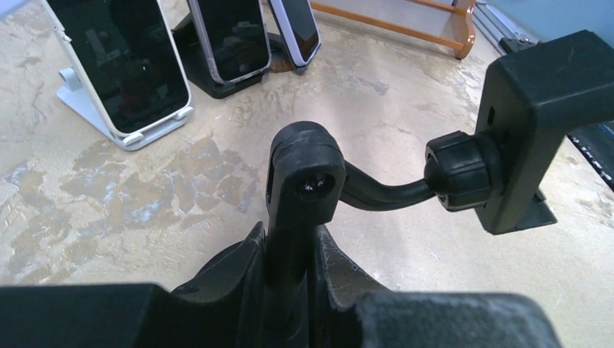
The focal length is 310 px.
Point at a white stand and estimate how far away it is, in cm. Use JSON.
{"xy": [73, 94], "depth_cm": 28.4}
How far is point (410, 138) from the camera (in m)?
0.341
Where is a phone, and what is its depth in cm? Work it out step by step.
Pixel: (111, 32)
Endpoints: (76, 72), (170, 31)
Apparent span = √((170 - 76)² + (72 - 31)²) = 103 px
Physical span ≈ 7.5 cm
Distance = focal length · physical span / apparent span = 310 · 7.5 / 103 = 22.6 cm
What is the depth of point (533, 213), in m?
0.122
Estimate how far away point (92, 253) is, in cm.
20.2
